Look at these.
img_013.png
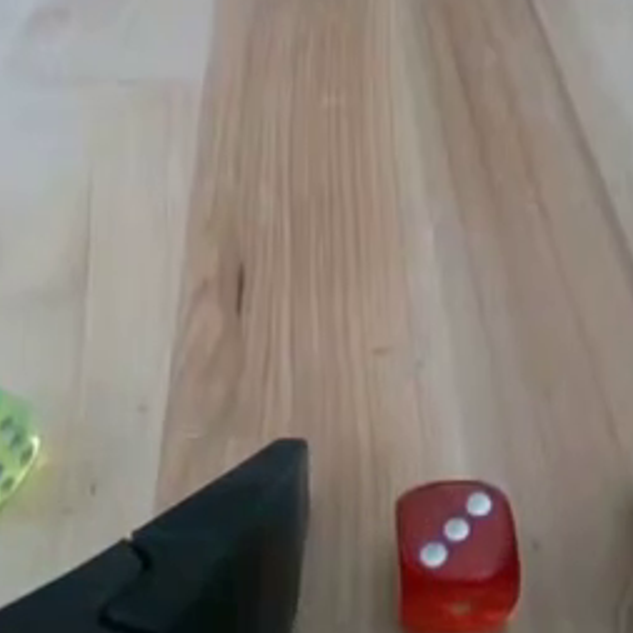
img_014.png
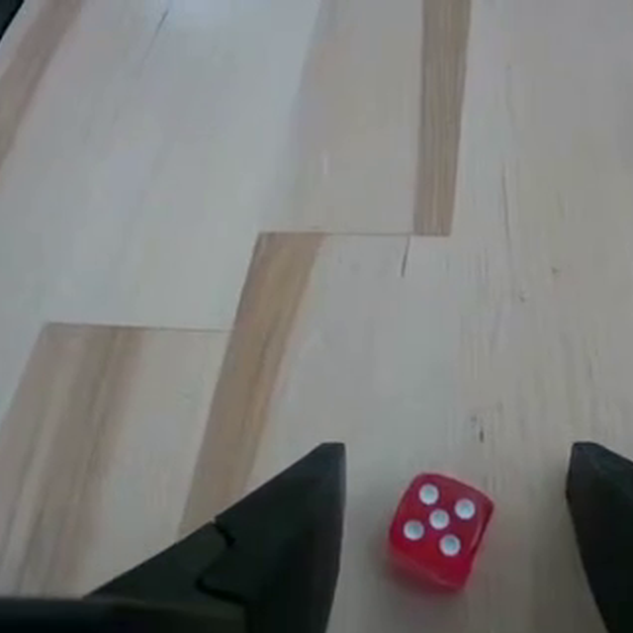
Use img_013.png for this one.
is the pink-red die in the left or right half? Right
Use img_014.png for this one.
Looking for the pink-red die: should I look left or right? Right
